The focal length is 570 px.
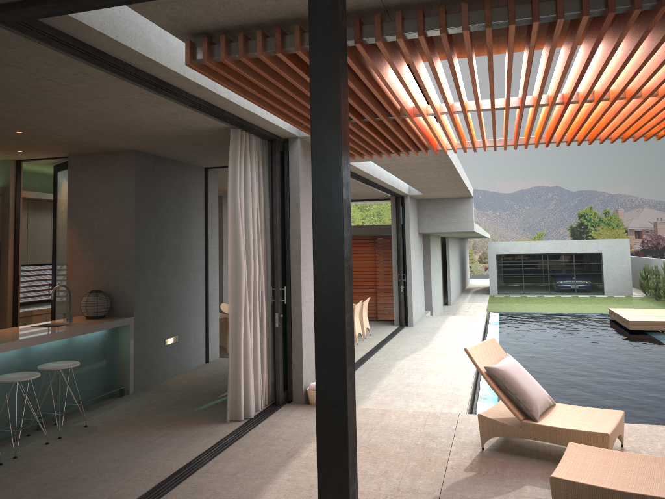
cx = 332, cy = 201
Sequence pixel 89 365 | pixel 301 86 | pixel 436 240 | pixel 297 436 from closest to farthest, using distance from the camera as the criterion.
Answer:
pixel 301 86 < pixel 297 436 < pixel 89 365 < pixel 436 240

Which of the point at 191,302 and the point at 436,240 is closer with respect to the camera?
the point at 191,302

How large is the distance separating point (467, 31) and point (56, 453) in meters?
4.70

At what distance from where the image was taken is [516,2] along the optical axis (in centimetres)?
301

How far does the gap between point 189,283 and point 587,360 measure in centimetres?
677

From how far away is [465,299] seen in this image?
90.2 ft

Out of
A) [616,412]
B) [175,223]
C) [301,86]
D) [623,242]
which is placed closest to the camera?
[301,86]

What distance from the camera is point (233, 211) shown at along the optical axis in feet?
19.2

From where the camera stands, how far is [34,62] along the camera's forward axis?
149 inches

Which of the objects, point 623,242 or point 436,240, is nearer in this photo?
point 436,240

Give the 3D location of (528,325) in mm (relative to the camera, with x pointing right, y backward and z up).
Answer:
(4827, -14100, -3042)

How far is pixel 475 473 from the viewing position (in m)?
4.31

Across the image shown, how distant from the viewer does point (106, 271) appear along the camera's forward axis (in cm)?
712

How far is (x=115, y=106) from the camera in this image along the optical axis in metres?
4.97

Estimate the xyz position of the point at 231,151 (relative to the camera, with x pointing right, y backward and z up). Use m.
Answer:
(-1.04, -5.90, 0.51)

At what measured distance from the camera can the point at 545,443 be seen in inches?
194

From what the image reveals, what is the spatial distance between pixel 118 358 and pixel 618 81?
238 inches

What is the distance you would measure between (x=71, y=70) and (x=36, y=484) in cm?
302

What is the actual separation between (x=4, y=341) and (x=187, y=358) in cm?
315

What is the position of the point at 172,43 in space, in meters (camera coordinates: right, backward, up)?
(-1.12, -4.01, 1.11)

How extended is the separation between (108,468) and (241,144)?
3.18 meters

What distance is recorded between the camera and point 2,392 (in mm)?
5298

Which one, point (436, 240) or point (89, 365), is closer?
point (89, 365)
